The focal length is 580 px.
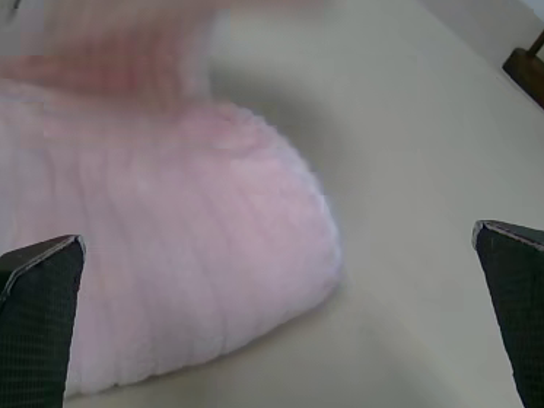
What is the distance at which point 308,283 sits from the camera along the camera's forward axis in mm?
222

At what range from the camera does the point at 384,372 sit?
0.694 ft

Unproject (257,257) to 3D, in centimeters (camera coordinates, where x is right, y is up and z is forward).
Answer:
(-0.6, -2.0, 21.9)

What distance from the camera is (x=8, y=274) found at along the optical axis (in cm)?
7.2

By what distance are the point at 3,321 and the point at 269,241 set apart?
163 mm

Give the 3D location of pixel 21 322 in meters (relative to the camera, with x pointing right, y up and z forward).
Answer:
(-0.032, -0.015, 0.071)

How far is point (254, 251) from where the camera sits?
220mm

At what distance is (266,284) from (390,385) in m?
0.057

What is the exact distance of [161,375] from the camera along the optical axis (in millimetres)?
182

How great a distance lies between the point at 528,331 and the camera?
0.290 feet

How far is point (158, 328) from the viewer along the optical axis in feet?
0.622

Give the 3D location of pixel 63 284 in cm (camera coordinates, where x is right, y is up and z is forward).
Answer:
(-3.3, -1.3, 8.9)

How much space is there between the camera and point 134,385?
177mm

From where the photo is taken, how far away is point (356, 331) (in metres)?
0.220

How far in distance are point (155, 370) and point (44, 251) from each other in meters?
0.107
